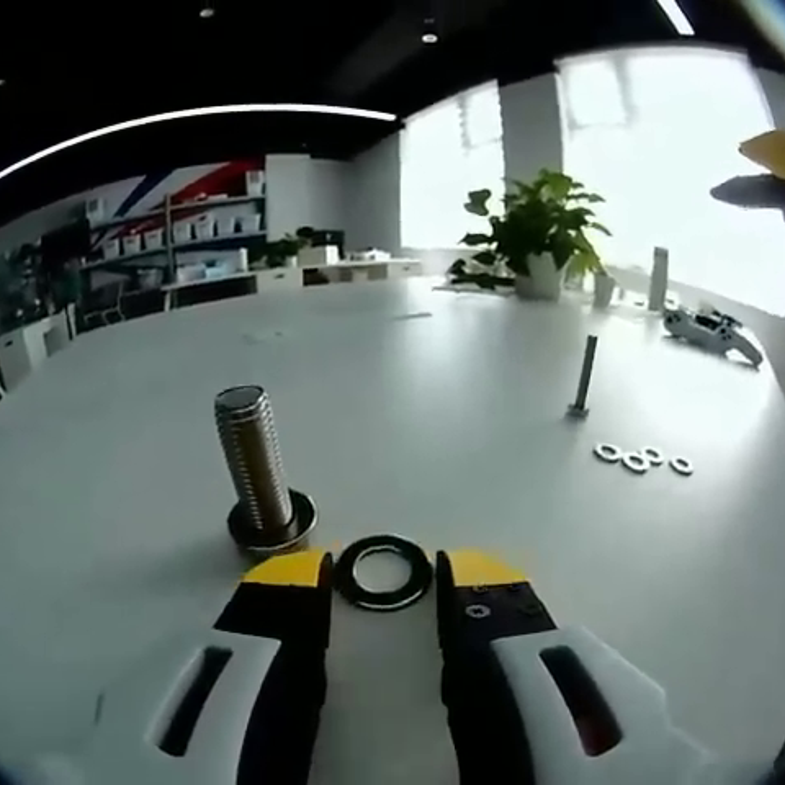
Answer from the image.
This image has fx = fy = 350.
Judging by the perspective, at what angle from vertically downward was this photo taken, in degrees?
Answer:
about 66 deg
